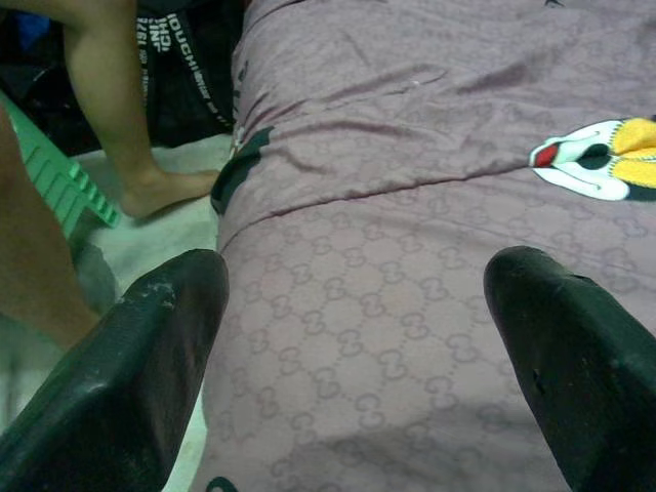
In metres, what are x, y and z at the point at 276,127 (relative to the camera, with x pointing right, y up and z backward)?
(-0.046, 0.105, -0.374)

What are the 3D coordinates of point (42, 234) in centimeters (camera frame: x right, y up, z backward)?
(-35.5, 1.3, -52.2)

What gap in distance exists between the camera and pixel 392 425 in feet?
0.599

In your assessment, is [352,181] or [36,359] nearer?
[352,181]

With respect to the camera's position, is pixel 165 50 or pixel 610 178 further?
pixel 165 50

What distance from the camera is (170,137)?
3.501ft

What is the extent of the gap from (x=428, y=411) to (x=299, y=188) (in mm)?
185

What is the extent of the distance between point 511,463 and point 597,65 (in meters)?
0.345

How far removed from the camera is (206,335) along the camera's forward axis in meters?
0.092

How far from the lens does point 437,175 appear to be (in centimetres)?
28.7

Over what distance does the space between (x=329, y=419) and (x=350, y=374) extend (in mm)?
22

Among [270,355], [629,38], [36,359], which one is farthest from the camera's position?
[36,359]

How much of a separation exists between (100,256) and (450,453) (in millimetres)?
868

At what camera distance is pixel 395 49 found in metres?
0.437

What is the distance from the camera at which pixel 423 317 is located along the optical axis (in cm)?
21.1

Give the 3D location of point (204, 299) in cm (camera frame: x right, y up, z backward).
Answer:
(-2.6, -1.2, -8.7)

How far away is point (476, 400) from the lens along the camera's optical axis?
0.592 feet

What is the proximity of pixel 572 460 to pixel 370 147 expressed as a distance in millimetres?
282

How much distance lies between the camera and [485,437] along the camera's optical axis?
0.181m

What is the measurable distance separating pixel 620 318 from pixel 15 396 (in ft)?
2.952

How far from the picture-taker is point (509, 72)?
36.4cm

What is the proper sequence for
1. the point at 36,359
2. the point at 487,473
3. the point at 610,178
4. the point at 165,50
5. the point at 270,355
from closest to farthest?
the point at 487,473 → the point at 270,355 → the point at 610,178 → the point at 36,359 → the point at 165,50

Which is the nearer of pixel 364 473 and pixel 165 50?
pixel 364 473
